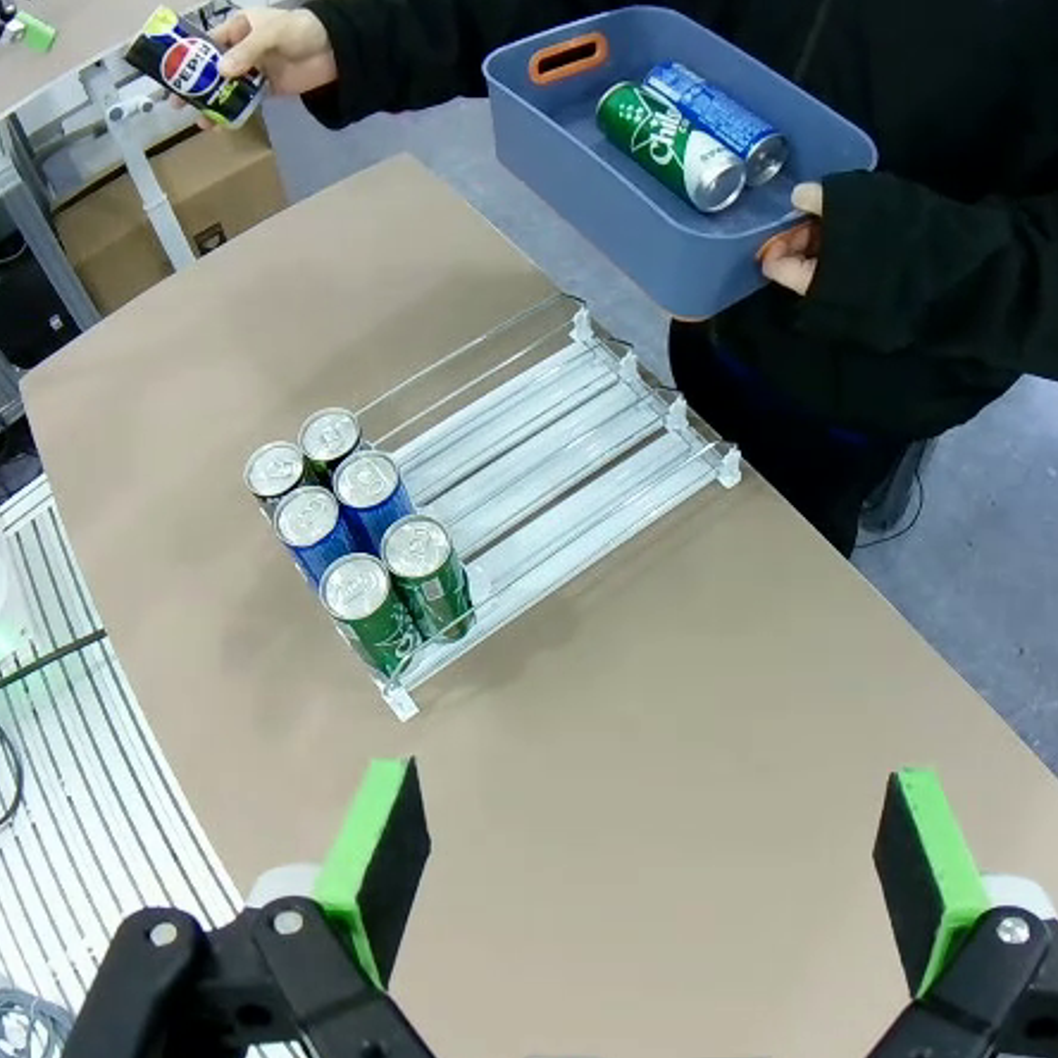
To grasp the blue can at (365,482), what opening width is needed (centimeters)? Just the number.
4.9
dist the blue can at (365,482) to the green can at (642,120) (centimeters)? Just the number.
35.1
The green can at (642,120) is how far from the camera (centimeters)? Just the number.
60.7
